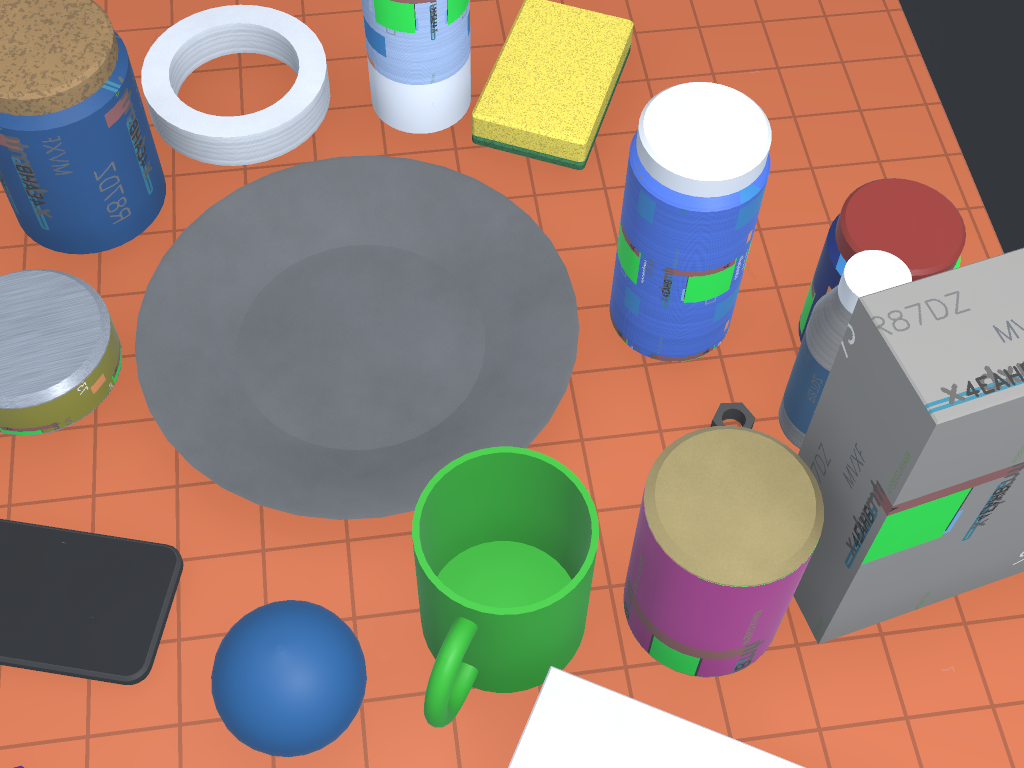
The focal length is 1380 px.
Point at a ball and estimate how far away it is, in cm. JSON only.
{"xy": [288, 678], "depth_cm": 56.7}
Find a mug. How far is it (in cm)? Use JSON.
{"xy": [501, 558], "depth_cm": 66.4}
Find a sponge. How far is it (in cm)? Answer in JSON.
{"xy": [552, 83], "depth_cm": 80.5}
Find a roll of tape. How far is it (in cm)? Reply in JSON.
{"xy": [244, 130], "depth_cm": 78.2}
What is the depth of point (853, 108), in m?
0.831
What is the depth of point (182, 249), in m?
0.739
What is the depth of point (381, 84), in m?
0.793
